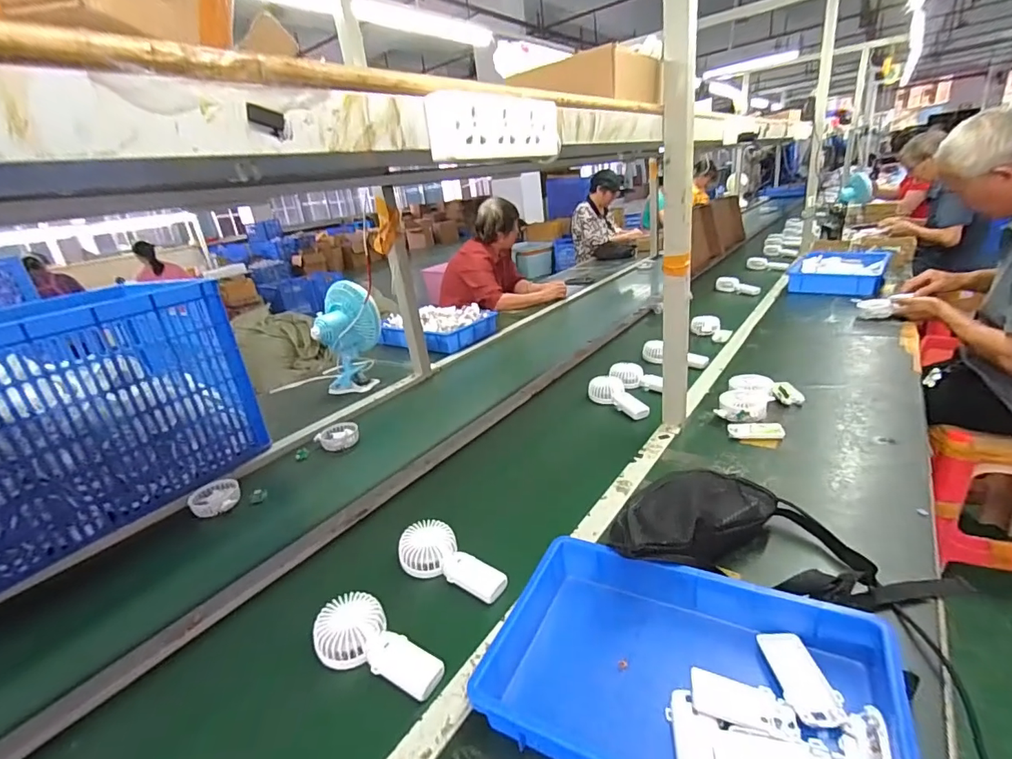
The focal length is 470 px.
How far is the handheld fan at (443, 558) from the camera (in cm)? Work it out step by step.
Endpoints: (398, 539), (508, 580)
Actual size ≈ 17.4 cm
Size in the image = √((508 − 398)² + (580 − 539)²) = 117 px
Distance = focal length × actual size ÷ size in the image = 470 × 17.4 ÷ 117 = 69.9 cm
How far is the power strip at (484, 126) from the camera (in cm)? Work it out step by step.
Endpoints: (426, 127), (557, 120)
Actual size ≈ 12.4 cm
Size in the image = √((557 − 426)² + (127 − 120)²) = 131 px
Distance = focal length × actual size ÷ size in the image = 470 × 12.4 ÷ 131 = 44.5 cm
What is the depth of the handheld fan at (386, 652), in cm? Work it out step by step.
Endpoints: (323, 606), (423, 701)
Actual size ≈ 17.1 cm
Size in the image = √((423 − 323)² + (701 − 606)²) = 138 px
Distance = focal length × actual size ÷ size in the image = 470 × 17.1 ÷ 138 = 58.2 cm
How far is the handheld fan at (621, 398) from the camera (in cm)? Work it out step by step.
Endpoints: (588, 383), (649, 410)
Actual size ≈ 16.1 cm
Size in the image = √((649 − 588)² + (410 − 383)²) = 67 px
Distance = focal length × actual size ÷ size in the image = 470 × 16.1 ÷ 67 = 112.9 cm
